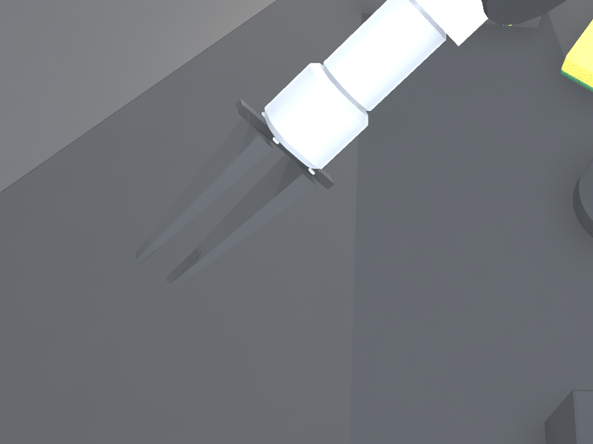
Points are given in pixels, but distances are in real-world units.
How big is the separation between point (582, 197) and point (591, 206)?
0.51 inches

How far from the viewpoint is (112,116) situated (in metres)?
1.102

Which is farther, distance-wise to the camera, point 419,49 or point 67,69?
point 67,69

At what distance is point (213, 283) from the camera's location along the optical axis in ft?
3.359

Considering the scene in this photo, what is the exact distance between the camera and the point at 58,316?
1012 millimetres

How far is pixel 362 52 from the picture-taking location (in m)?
0.644

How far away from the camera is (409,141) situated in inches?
42.67

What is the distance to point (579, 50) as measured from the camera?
108.7 cm

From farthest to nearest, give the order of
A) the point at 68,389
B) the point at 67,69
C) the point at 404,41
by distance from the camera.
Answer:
the point at 67,69 → the point at 68,389 → the point at 404,41

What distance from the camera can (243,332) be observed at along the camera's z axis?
39.47 inches

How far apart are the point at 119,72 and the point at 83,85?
2.64 inches

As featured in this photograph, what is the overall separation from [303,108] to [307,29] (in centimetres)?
51.2

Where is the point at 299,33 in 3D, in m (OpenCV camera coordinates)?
(0.003, -0.205, 1.140)

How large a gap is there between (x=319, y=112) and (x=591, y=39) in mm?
547

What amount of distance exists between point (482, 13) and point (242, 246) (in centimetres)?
46.2

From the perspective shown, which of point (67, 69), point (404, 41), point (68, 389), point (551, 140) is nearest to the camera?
point (404, 41)

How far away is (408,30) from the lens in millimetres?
637

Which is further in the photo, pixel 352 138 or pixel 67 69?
pixel 67 69

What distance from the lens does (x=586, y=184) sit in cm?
102.2

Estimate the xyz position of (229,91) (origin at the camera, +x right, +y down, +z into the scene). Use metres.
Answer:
(-0.071, -0.139, 1.112)

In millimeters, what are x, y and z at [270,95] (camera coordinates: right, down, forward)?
(-27, -135, 1109)

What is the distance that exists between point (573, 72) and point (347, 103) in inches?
20.56
